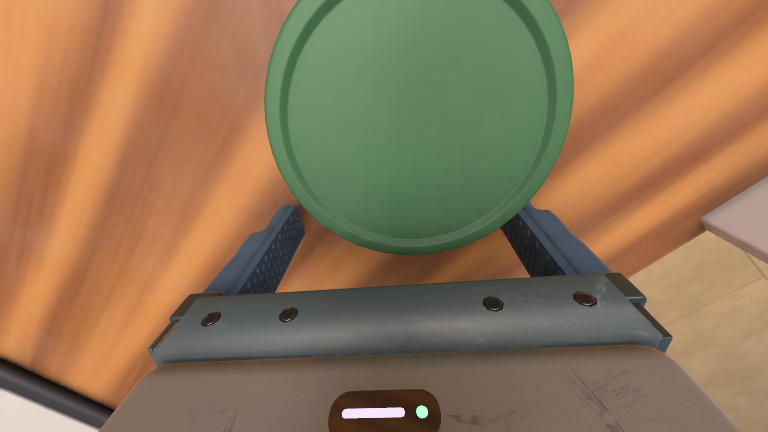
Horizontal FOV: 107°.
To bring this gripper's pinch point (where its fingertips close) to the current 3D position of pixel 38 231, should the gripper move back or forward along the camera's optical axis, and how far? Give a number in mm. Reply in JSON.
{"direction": "forward", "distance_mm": 22}

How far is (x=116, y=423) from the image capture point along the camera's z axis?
5.3 cm

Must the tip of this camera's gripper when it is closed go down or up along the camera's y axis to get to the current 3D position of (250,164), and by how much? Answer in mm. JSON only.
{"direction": "up", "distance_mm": 26}

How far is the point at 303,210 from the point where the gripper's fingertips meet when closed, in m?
0.056

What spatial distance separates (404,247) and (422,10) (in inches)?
2.95

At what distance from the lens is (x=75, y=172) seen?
0.540 feet

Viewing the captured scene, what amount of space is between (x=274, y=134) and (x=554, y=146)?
88mm

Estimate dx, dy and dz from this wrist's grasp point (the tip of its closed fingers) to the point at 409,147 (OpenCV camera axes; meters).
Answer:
(0.002, -0.019, -0.071)

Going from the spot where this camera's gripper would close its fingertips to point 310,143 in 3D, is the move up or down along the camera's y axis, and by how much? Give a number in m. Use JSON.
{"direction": "up", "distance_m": 0.021}

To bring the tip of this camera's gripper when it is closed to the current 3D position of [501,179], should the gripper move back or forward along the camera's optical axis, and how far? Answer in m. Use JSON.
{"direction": "back", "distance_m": 0.066}

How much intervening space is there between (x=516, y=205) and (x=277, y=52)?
3.51 inches

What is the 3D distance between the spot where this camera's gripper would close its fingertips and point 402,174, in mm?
67

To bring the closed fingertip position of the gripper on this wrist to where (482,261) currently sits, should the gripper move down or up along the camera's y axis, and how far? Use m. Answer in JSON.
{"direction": "down", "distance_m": 0.033}

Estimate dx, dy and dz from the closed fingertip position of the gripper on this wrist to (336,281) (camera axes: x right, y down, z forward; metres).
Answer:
(-0.040, 0.049, 0.036)

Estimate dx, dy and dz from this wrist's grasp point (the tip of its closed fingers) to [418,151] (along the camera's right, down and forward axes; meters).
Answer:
(0.005, -0.018, -0.070)

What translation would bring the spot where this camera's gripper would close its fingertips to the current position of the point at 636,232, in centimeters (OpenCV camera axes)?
(14.6, 1.3, 0.9)

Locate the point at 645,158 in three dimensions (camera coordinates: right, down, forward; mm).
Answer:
(138, -30, 151)

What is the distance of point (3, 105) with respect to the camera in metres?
0.147

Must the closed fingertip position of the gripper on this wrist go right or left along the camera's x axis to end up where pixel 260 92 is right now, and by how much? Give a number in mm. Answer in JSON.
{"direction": "left", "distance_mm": 67}

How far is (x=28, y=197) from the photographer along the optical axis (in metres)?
0.174
